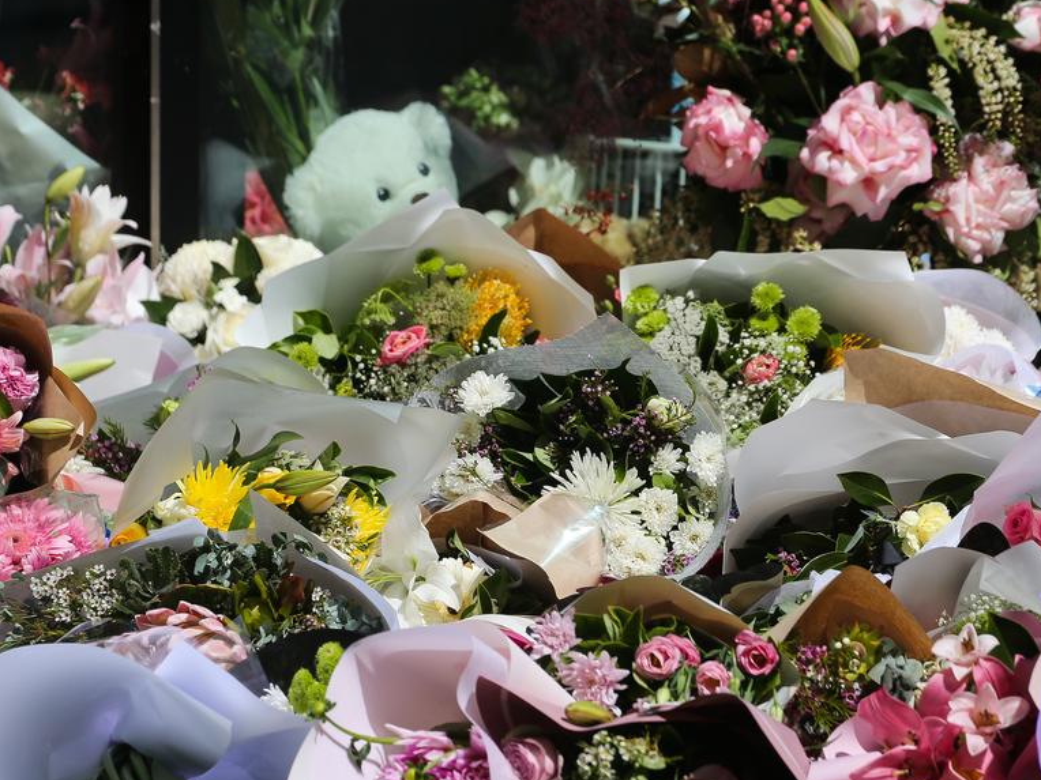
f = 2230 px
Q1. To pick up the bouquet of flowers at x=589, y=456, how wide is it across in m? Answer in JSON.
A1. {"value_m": 0.24}

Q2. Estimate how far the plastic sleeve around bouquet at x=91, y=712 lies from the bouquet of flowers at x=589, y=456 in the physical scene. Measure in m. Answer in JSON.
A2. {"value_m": 0.45}

